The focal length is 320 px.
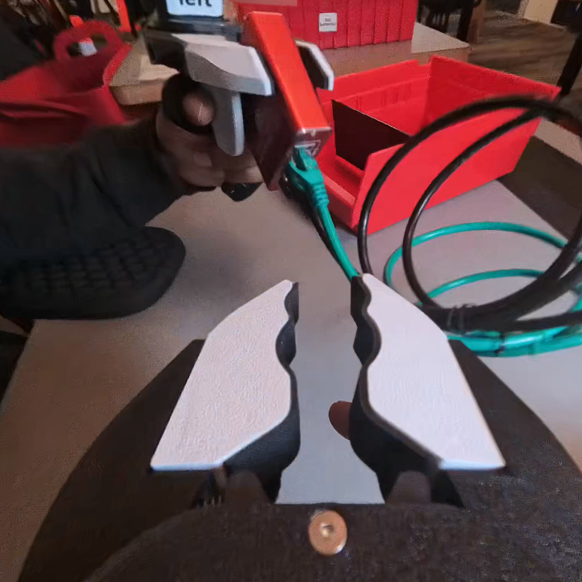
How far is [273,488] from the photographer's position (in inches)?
8.19

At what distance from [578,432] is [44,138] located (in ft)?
3.164

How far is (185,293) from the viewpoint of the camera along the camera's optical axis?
0.346 m

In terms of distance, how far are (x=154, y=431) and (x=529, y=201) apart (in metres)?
0.481

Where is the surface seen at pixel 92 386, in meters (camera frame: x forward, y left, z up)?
(0.282, 0.159, -0.078)

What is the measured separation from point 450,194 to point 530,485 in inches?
16.09

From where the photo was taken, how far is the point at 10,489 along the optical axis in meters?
0.235

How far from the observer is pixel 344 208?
347 millimetres

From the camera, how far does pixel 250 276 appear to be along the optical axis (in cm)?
35.2

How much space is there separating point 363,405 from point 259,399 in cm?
2.4

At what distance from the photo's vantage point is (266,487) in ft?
0.684

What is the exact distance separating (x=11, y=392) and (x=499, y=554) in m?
0.356

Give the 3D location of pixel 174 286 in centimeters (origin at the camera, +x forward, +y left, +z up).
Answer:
(35.5, 11.8, 0.4)

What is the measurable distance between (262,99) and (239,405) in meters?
0.153

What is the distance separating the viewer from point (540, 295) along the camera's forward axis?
10.3 centimetres

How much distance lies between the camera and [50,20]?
327.5 cm

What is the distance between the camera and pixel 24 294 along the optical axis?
342 mm

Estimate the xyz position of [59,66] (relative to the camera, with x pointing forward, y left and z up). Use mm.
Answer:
(959, 598, 589)
